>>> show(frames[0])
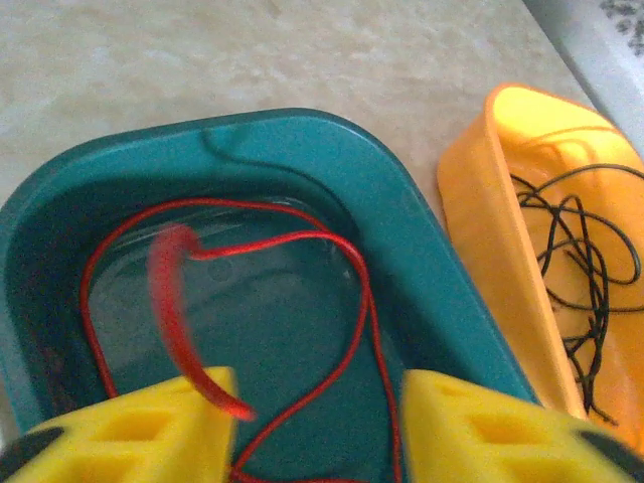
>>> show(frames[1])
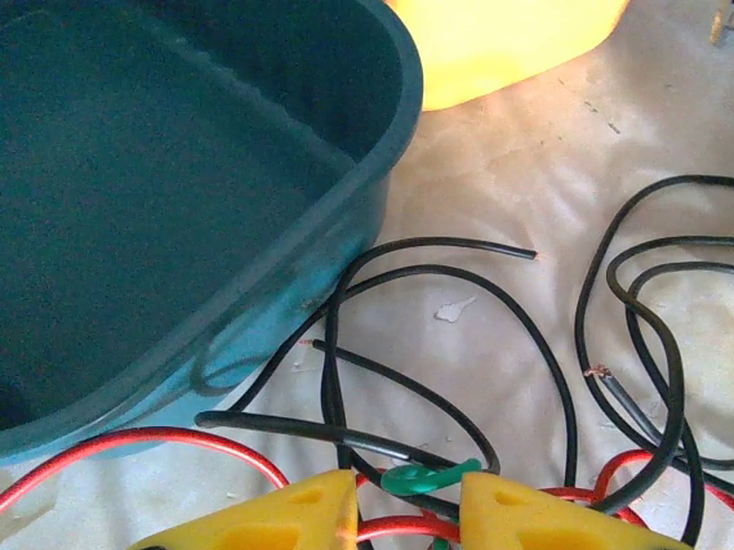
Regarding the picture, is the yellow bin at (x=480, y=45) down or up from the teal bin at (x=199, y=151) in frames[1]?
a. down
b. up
b
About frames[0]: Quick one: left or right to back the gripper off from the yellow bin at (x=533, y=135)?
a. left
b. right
a
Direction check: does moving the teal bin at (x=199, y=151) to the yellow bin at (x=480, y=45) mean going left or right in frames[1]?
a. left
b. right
b
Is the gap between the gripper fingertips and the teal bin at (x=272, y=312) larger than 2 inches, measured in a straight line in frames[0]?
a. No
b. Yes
b
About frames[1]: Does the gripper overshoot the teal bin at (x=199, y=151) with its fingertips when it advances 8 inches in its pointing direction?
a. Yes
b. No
a
